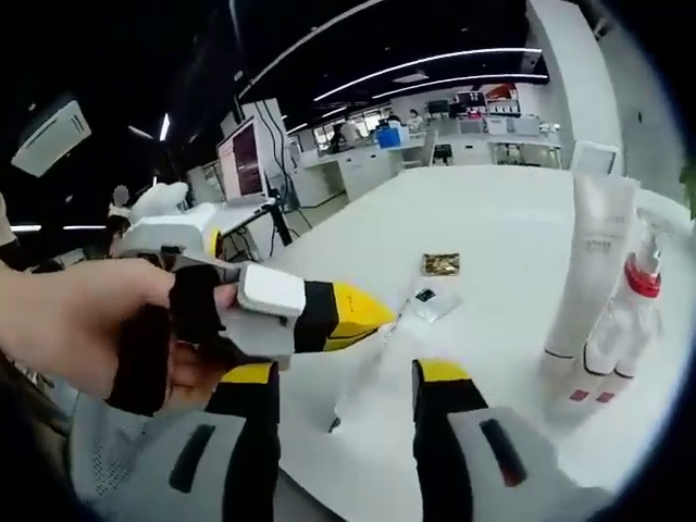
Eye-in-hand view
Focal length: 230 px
What's the distance to the spot at (487, 186) from the camera position, in centimetres? Use a full sentence.
Along the camera's viewing axis, the spot at (487, 186) is 60.3 centimetres out.
Does the camera see the spot at (442, 79) from a shorter distance than the spot at (459, 319)?
No
distance from camera to the spot at (423, 245), in centimetres? Use a full sentence.
Looking through the camera, the spot at (423, 245) is about 41.9 centimetres away.
Checking: how far is the spot at (317, 336) from my camera right now, in centimetres? Use a full sentence.
The range from the camera to the spot at (317, 336) is 11.9 centimetres.
